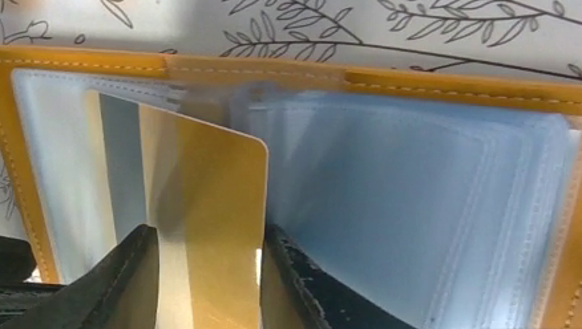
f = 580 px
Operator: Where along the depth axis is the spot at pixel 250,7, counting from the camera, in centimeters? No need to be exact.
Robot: Roughly 13 cm.
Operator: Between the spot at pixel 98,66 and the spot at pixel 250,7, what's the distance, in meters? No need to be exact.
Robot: Roughly 0.04 m.
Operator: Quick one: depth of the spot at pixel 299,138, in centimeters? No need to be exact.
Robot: Roughly 14 cm.
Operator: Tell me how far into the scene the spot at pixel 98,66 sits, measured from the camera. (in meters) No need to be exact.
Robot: Roughly 0.14 m.
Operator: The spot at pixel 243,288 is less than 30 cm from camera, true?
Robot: Yes.
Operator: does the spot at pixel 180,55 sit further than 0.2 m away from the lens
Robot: No.
